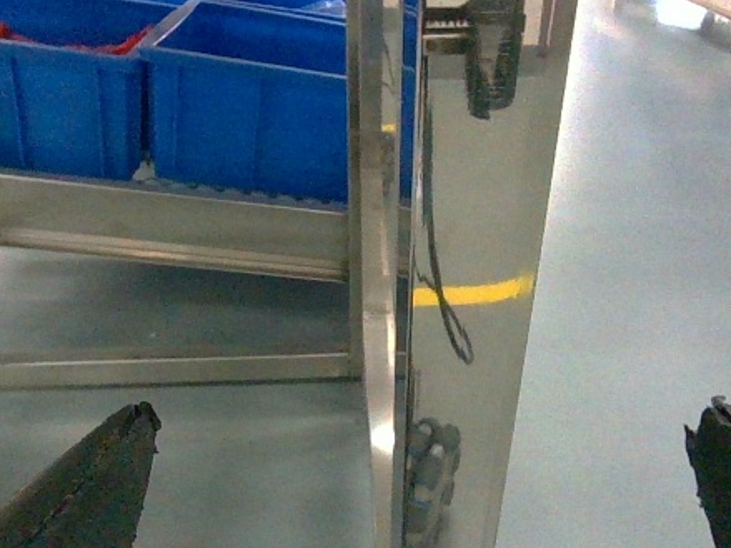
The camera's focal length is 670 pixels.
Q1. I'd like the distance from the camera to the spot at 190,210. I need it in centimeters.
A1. 85.3 cm

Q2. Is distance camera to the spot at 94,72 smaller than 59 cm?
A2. no

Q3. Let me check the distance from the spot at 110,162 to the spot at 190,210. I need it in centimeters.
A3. 12.2 cm

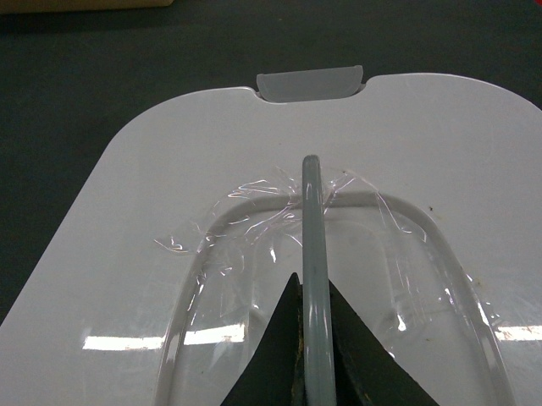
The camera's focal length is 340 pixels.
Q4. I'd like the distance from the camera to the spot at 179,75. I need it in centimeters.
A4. 57.8 cm

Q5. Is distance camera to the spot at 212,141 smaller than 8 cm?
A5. no

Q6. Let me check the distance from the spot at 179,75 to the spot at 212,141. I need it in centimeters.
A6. 46.3 cm

